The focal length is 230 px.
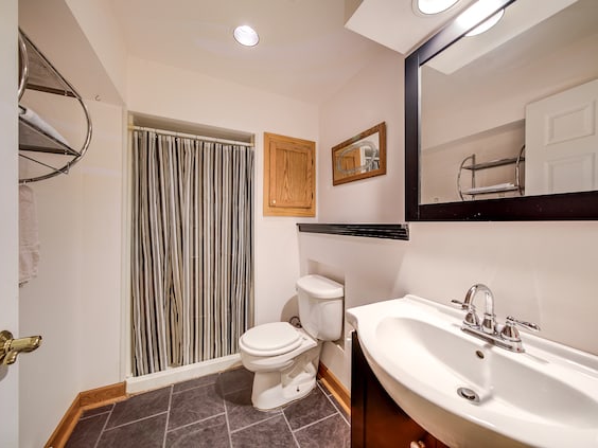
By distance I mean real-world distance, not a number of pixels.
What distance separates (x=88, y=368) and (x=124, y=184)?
1204 millimetres

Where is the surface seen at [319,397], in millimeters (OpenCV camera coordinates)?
(153, 1198, 1571)

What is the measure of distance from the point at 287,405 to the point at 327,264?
37.4 inches

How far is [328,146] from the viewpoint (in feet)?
6.49

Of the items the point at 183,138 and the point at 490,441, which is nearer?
the point at 490,441

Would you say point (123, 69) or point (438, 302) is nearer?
point (438, 302)

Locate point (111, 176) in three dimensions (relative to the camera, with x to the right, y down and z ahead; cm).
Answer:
(-120, -31, 155)

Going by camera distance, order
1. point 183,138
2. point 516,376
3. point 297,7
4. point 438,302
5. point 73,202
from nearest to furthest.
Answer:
point 516,376, point 438,302, point 297,7, point 73,202, point 183,138

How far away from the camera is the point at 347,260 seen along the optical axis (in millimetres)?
1404

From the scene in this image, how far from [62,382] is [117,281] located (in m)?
0.57

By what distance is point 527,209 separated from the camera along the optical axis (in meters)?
0.66

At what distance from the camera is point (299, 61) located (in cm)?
158

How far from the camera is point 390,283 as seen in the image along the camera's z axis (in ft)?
3.70

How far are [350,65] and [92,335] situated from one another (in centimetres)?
248

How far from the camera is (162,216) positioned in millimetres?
1734

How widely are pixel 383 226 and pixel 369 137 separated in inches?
26.9

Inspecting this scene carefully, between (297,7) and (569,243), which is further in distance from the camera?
(297,7)

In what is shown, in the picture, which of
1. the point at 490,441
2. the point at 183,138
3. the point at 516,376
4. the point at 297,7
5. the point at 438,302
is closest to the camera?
the point at 490,441

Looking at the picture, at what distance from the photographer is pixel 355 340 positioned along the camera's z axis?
91cm

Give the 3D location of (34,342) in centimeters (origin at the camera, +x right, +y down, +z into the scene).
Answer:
(-56, 25, 51)

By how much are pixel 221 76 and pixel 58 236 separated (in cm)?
147

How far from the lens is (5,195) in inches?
20.6

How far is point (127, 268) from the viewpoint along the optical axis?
1.63 meters
